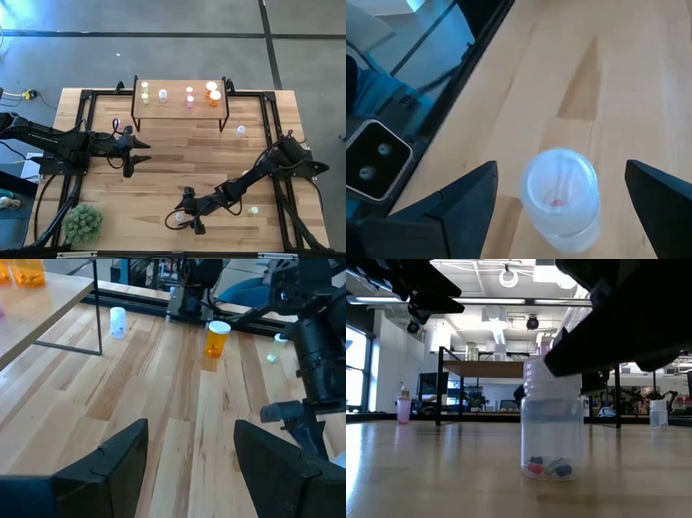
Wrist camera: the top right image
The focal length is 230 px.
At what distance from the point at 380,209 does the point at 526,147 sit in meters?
0.110

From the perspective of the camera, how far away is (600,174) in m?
0.148

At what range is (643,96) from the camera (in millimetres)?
177

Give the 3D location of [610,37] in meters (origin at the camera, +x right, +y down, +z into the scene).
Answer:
(0.095, -0.095, 0.233)

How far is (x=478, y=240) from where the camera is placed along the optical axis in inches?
3.32

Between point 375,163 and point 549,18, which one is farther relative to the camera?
point 549,18

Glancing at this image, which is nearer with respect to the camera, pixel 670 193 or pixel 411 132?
pixel 670 193

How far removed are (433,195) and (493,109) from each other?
0.468 ft

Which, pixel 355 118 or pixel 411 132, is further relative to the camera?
pixel 411 132

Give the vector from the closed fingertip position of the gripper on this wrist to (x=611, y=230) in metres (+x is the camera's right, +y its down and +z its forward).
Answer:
(0.030, 0.039, 0.019)

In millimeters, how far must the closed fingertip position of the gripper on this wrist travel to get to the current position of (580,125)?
77

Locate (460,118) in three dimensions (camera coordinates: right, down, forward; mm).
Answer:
(-51, -10, 213)

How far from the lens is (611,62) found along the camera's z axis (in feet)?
0.688

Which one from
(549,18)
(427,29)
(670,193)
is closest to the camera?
(670,193)

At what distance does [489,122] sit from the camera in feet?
0.662

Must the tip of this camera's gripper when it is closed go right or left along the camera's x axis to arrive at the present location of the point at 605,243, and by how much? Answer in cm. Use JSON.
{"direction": "right", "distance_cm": 2.6}

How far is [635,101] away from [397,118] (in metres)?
0.185

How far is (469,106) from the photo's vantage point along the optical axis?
8.66 inches

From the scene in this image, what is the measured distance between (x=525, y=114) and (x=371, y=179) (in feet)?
0.382

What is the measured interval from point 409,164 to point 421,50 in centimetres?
211.9

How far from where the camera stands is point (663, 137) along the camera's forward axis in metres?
0.152

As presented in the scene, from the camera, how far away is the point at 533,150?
0.569ft

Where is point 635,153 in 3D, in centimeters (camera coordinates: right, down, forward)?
(7.9, 1.6, 15.0)

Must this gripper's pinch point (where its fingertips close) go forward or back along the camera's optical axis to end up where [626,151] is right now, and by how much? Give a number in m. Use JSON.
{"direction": "forward", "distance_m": 0.045}

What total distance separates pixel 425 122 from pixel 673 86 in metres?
0.215

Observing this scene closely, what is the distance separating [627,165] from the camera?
0.100 metres

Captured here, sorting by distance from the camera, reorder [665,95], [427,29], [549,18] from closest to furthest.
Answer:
[665,95] → [549,18] → [427,29]
